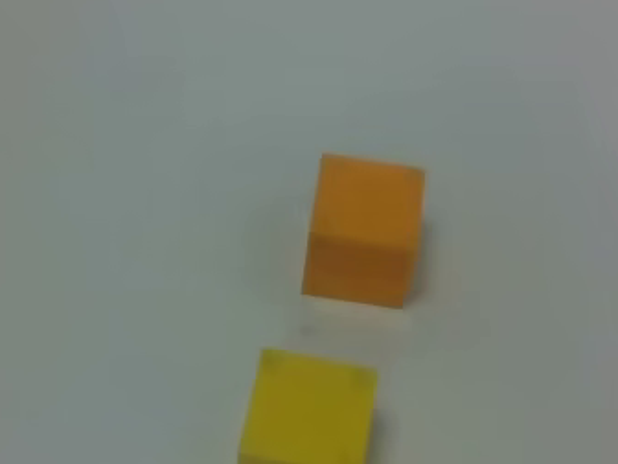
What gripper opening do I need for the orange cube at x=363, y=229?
The orange cube at x=363, y=229: about 4.1 centimetres.
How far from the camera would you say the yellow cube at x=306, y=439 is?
It's about 36.1 centimetres away.
